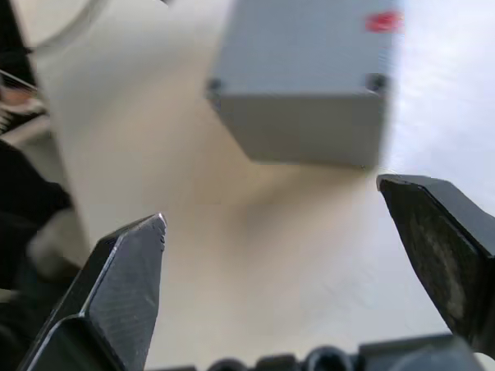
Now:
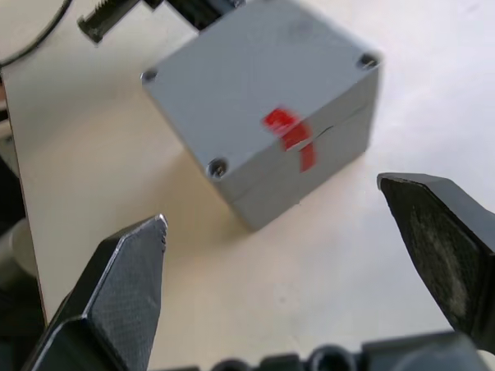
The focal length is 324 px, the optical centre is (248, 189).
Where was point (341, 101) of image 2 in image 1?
moved
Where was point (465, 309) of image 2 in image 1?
on the gripper
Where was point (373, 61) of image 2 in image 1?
moved
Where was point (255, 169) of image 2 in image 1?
moved
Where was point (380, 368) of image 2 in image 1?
on the gripper
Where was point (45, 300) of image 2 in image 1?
hidden
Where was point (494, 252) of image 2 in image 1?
on the gripper
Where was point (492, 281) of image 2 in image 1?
on the gripper
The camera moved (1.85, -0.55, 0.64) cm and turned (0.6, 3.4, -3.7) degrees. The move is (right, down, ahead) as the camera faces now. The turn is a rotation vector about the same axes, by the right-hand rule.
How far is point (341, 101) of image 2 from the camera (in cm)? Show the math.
Same point in image 1: it moved, so can't triangulate
Estimated depth ≈ 12.7 cm
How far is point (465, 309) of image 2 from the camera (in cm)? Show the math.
Same point in image 1: it moves with the camera, so can't triangulate
Estimated depth ≈ 6.8 cm
